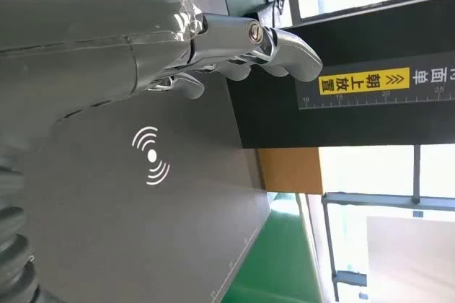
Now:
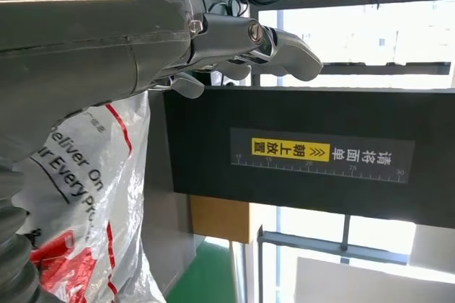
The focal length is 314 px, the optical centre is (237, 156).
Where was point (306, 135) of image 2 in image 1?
[379, 63]
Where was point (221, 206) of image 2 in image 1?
[290, 159]
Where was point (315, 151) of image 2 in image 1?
[392, 78]
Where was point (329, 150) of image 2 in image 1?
[408, 74]
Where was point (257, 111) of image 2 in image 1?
[321, 46]
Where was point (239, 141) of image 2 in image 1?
[304, 84]
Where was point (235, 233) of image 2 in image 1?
[308, 185]
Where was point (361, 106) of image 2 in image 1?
[445, 15]
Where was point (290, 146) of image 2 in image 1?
[362, 78]
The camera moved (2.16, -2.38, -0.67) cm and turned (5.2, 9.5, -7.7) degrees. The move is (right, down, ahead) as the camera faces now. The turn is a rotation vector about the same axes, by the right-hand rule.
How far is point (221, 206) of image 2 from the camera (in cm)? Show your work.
In image 1: (290, 159)
Lens distortion: small
Corrected for the turn = (290, 159) rotated by (-5.2, -9.5, 7.7) degrees = (235, 191)
Disparity in y = 191 - 206 = -15 px
Pixels from centre = 191 - 156 = 35 px
Depth = (focal length * move down - pixels from centre * move ahead) / disparity = (314 * (-2.38) - 35 * (-0.67)) / (-15) = (-747.32 - (-23.45)) / (-15) = -723.87 / (-15) = 48.3 cm
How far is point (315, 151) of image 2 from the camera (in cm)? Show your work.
In image 1: (392, 78)
Lens distortion: small
Corrected for the turn = (392, 78) rotated by (-5.2, -9.5, 7.7) degrees = (336, 128)
Disparity in y = 128 - 151 = -23 px
Pixels from centre = 128 - 156 = -28 px
Depth = (focal length * move down - pixels from centre * move ahead) / disparity = (314 * (-2.38) - (-28) * (-0.67)) / (-23) = (-747.32 - 18.76) / (-23) = -766.08 / (-23) = 33.3 cm
